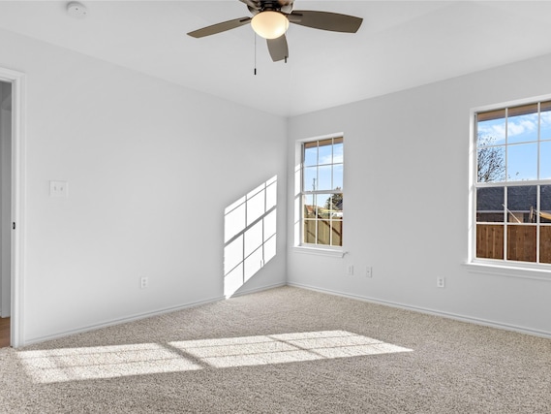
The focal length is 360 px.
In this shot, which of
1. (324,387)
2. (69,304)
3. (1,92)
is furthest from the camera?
(1,92)

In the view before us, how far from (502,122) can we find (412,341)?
229 cm

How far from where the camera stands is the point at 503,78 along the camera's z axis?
329 cm

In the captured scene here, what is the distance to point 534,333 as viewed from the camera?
3082 mm

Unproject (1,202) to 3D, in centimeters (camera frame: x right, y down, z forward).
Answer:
(-287, -5, 386)

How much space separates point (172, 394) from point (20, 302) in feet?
5.30

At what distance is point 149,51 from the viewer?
336 cm

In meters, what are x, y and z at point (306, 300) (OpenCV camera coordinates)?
(0.38, 1.13, 4.35)

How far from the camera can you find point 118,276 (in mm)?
3472

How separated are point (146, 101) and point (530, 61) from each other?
11.9ft

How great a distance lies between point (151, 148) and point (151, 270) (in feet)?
4.07

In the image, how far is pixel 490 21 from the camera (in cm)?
280

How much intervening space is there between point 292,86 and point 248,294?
2669mm

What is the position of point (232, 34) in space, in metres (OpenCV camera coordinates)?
(-0.39, -1.60, 3.34)

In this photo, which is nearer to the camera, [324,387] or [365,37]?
[324,387]

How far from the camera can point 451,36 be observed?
3041 mm

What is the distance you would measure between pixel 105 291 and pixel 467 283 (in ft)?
11.5

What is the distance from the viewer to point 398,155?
401 cm

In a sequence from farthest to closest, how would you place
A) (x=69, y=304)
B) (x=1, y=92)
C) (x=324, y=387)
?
(x=1, y=92) → (x=69, y=304) → (x=324, y=387)

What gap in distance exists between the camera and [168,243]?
12.6 feet

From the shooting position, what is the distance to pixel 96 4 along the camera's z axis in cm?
278

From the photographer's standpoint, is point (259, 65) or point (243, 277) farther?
point (243, 277)

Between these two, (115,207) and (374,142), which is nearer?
(115,207)
